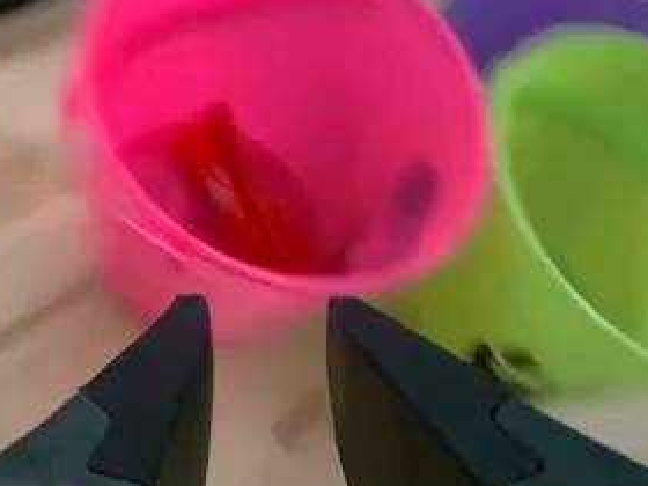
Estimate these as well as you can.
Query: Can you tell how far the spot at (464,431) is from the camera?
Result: 2.8 inches
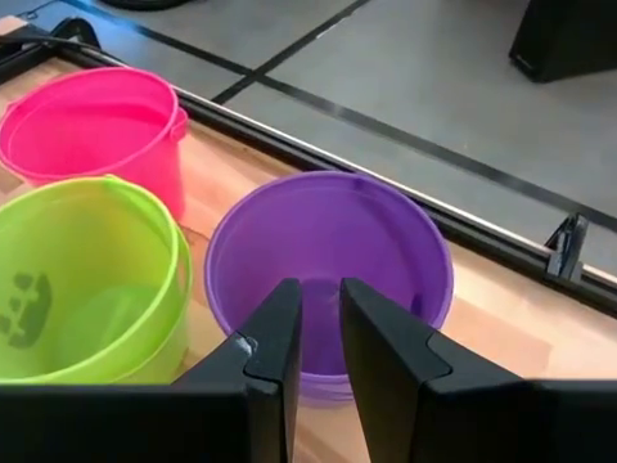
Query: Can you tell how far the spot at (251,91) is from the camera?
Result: 80.0 inches
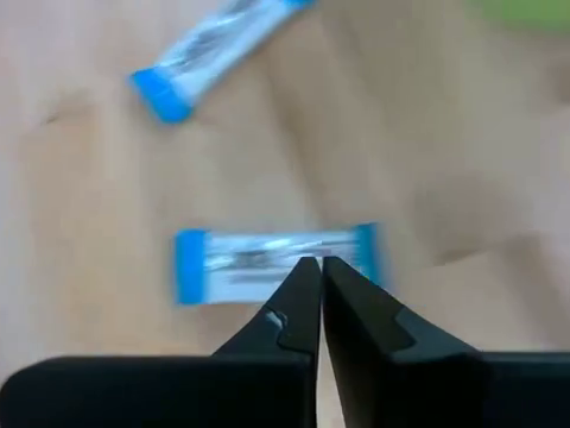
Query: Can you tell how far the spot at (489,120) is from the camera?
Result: 6.7 inches
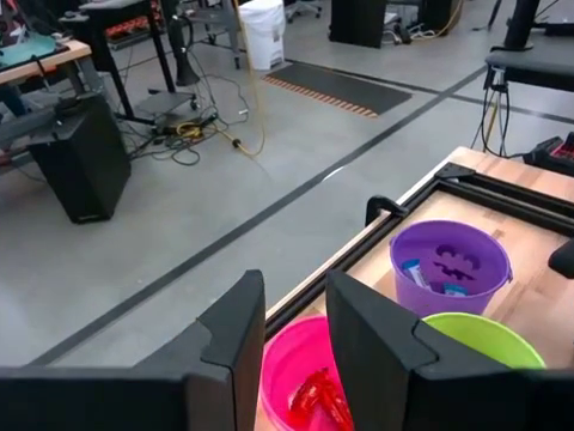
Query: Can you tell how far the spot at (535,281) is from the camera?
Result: 24.7 inches
